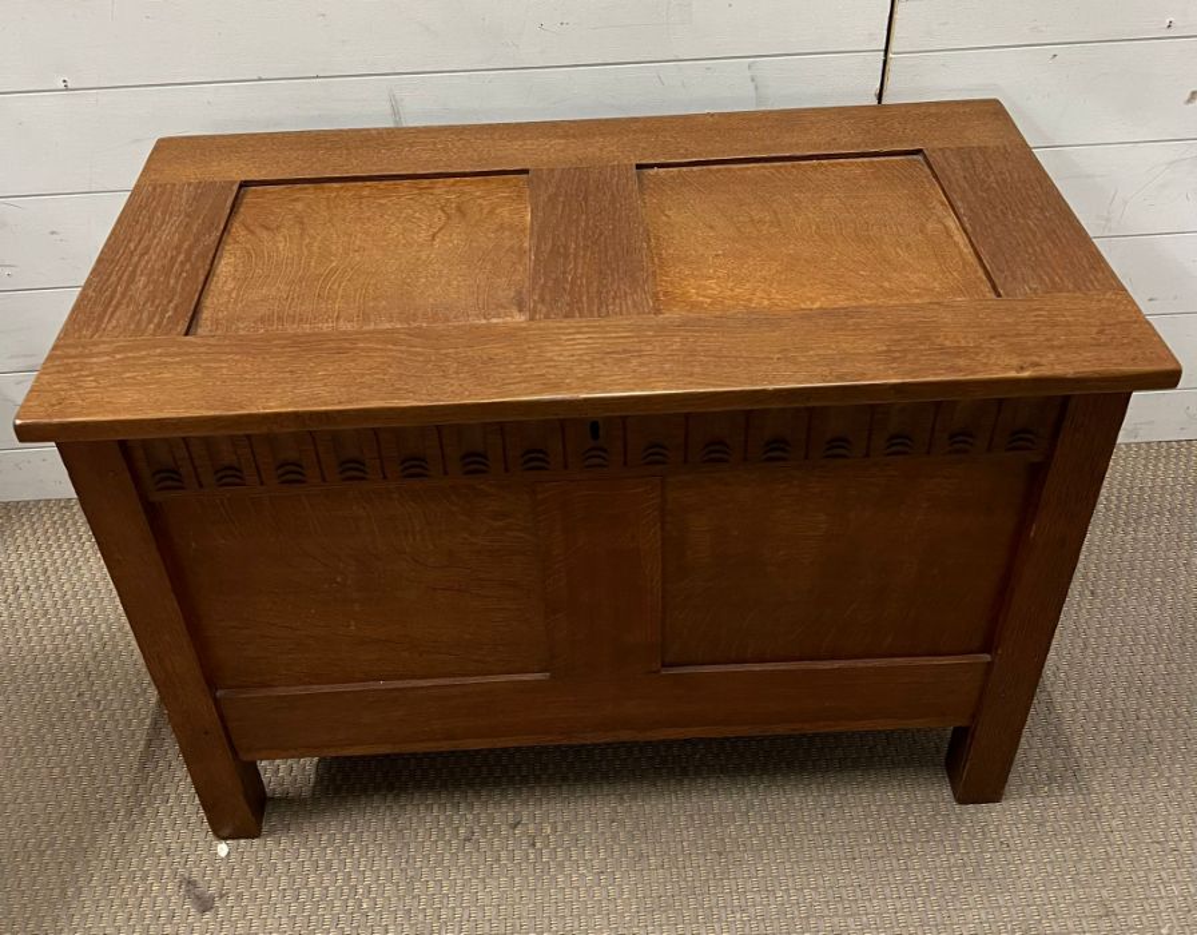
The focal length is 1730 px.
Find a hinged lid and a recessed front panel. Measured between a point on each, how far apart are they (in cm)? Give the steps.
Hinged lid: at (587, 278), depth ≈ 146.1 cm
Recessed front panel: at (360, 584), depth ≈ 149.9 cm
Gap in the image plane ≈ 32.6 cm
Depth gap = 149.9 − 146.1 = 3.8 cm
Total distance = √(gap in the image plane² + depth gap²) = √(32.6² + 3.8²) = 32.8 cm
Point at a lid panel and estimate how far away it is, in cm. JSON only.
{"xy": [806, 235], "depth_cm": 152.0}
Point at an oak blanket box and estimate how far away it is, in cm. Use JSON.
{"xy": [595, 430], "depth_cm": 139.6}
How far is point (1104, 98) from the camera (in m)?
1.80
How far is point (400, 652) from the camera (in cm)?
155.1
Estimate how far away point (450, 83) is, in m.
1.75
